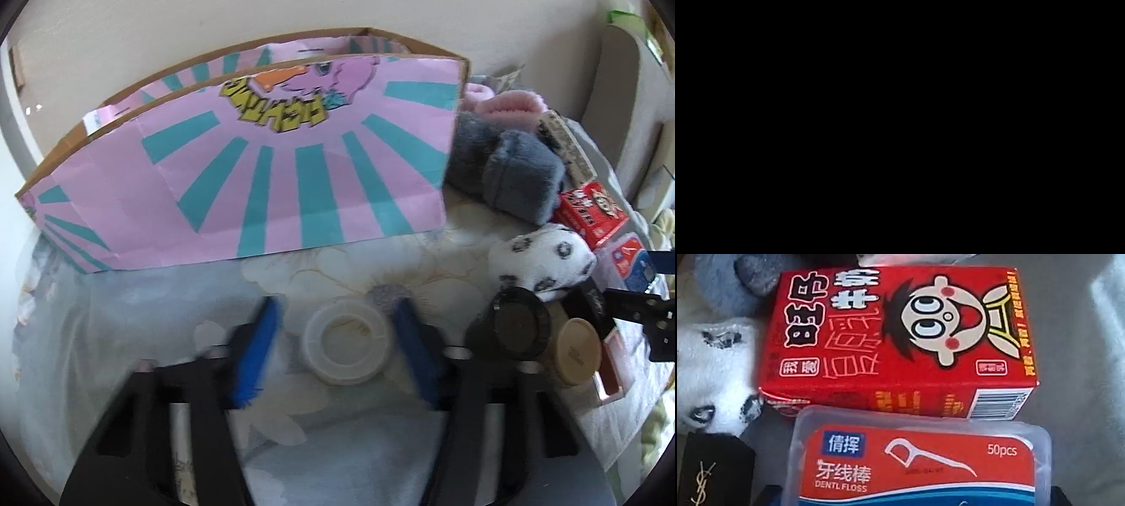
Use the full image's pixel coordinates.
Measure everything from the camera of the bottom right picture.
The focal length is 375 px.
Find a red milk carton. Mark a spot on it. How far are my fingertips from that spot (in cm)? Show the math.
Where the fingertips would meet: at (913, 492), depth ≈ 12.9 cm
Red milk carton: at (897, 336), depth ≈ 11.9 cm
Forward = object depth - fingertip depth = 11.9 - 12.9 = -1.0 cm
Right of the fingertips ≈ -0.5 cm
Down from the fingertips ≈ -5.3 cm
Total distance = √(forward² + right² + down²) = √((-1.0)² + (-0.5)² + (-5.3)²) = 5.4 cm
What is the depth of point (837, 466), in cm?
10.2
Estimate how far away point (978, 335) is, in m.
0.118
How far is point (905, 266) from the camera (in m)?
0.129
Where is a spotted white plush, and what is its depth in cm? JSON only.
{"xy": [685, 374], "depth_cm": 11.4}
